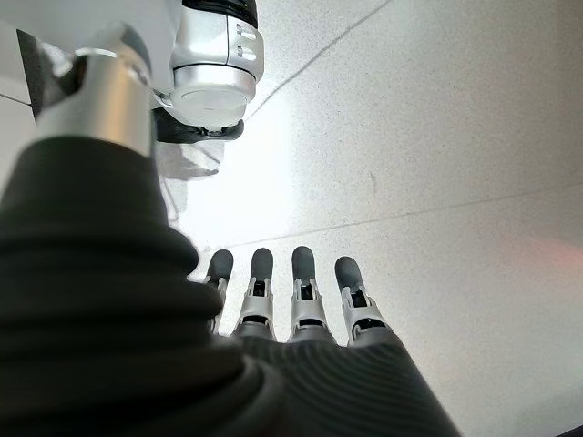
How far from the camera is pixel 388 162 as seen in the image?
0.515 meters

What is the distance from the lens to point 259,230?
1.685ft

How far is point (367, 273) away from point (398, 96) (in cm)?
34.1

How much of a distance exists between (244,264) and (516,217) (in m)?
0.558

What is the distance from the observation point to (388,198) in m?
0.526

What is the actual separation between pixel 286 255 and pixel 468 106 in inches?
17.34

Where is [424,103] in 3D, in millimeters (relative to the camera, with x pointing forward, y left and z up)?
(501, -289, 218)

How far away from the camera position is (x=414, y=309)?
1.856ft

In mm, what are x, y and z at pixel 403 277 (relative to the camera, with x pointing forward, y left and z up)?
(553, -274, -115)

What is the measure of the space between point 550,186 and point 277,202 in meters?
0.557

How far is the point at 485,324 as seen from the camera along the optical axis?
0.582 m

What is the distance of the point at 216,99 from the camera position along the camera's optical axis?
251 mm

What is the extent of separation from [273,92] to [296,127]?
7.3cm

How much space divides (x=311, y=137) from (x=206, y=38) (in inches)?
12.38

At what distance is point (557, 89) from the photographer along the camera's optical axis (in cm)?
50.3

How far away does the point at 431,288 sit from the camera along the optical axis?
561mm

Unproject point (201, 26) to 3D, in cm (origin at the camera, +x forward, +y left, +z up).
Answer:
(21.0, 5.2, 15.1)

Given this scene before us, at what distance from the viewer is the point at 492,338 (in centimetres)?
58.9
